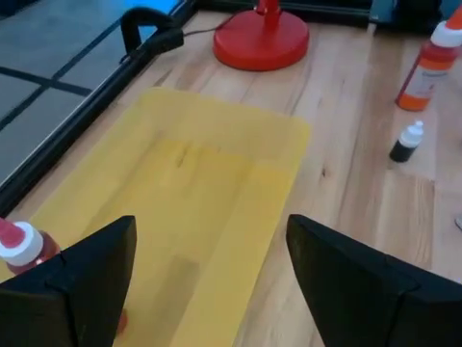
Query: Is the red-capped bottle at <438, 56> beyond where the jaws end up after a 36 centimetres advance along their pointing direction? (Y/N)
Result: N.
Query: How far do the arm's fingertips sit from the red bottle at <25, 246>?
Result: 0.152 metres.
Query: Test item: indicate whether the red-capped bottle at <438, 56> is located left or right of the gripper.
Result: Right.
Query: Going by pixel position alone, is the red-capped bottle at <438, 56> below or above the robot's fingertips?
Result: Above.
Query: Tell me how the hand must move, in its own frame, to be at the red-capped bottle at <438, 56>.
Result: Right: 0.256 metres, up: 0.064 metres, forward: 0.253 metres.
